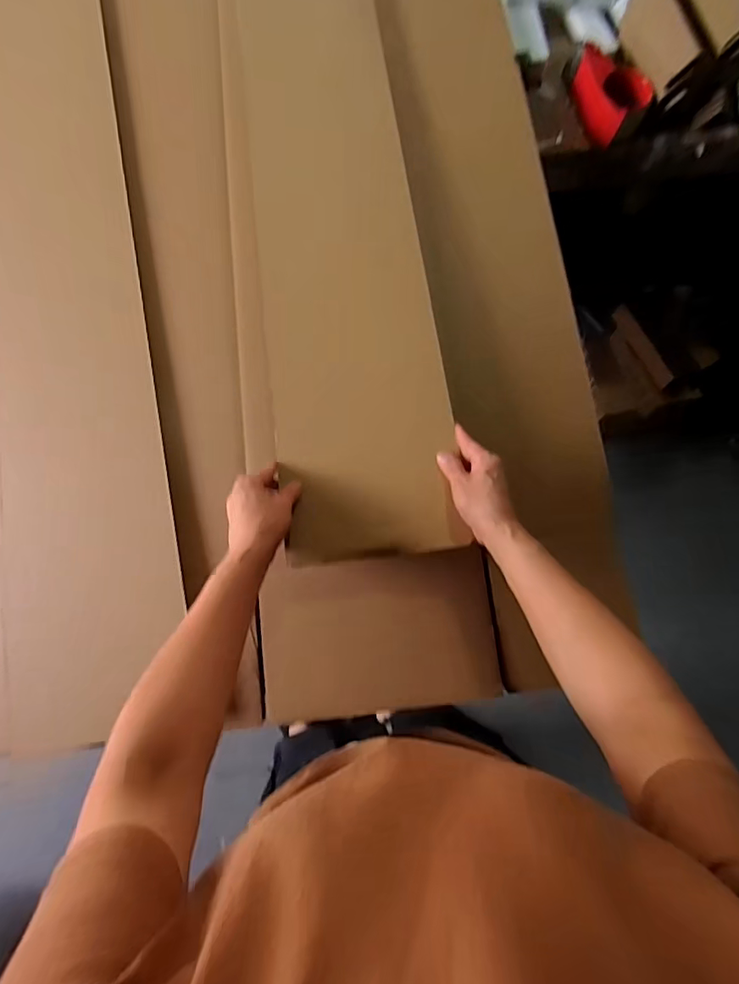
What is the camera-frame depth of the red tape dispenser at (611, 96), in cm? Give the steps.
Edges: (581, 47), (642, 112)
Real span parallel to the image plane ≈ 13.8 cm
Span in the image = √((642 - 581)² + (112 - 47)²) = 89 px
Focal length ≈ 500 px
Distance = focal length · real span / span in the image = 500 · 13.8 / 89 = 77.5 cm
